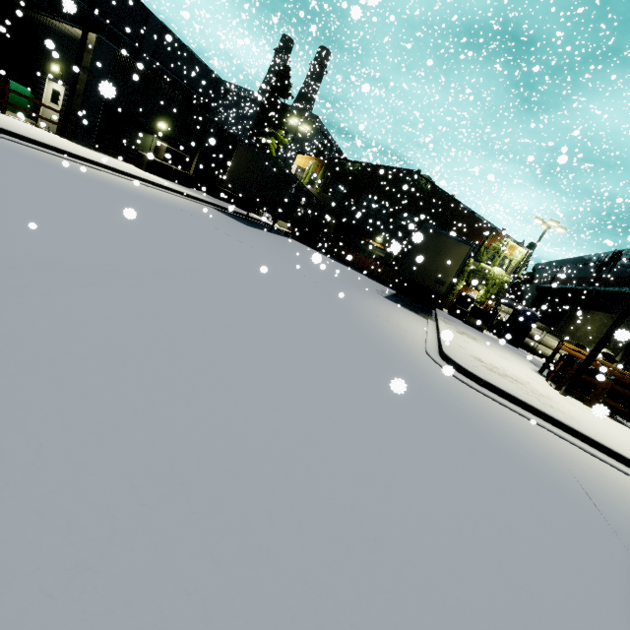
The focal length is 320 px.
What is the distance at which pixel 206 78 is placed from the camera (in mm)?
29391

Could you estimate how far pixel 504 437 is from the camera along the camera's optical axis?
214 inches

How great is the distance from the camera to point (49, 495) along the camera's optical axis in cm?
165

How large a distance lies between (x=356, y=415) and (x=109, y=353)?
271 cm

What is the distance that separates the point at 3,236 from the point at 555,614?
688 cm

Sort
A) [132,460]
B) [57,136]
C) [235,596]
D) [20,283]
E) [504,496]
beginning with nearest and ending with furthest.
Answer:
[235,596]
[132,460]
[20,283]
[504,496]
[57,136]

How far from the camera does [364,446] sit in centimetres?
331

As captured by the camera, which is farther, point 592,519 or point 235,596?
point 592,519

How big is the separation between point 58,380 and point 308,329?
13.6ft

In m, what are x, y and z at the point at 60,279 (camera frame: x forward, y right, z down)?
(3.69, -2.98, -0.42)

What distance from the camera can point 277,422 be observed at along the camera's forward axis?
3025 mm

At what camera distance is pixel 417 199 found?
29859 millimetres

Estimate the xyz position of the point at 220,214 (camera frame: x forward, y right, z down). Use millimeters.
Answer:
(18453, -5565, -5911)

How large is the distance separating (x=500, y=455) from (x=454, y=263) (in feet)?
40.7

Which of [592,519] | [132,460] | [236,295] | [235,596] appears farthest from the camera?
[236,295]

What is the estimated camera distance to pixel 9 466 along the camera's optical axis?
1.69 meters

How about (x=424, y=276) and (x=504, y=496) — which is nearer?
(x=504, y=496)

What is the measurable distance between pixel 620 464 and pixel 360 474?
774 centimetres

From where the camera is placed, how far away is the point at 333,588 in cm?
186

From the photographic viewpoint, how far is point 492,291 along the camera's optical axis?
1110 inches

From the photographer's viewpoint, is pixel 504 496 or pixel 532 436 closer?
pixel 504 496

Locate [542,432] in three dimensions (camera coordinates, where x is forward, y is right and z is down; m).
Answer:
(6.78, 4.90, 2.53)

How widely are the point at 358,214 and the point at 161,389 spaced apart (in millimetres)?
5942
